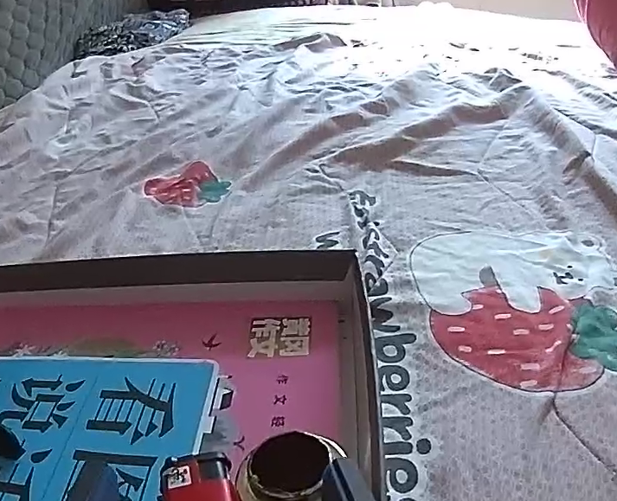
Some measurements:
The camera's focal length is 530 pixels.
- Report the point-to-point distance between the brass jar near (291, 492) and the strawberry-print sheet near (516, 319). Give it in millimeters.
= 175
- the depth at the brass jar near (291, 492), in millimeters?
= 142
- What's the camera depth reading for the point at (18, 375), in millimeters?
= 237
- Looking at this photo, would you say the point at (612, 32) is nearer to the camera than the point at (393, 330)?
= No.
- Give me the depth of the strawberry-print sheet near (516, 319). Give it in millimeters.
= 268
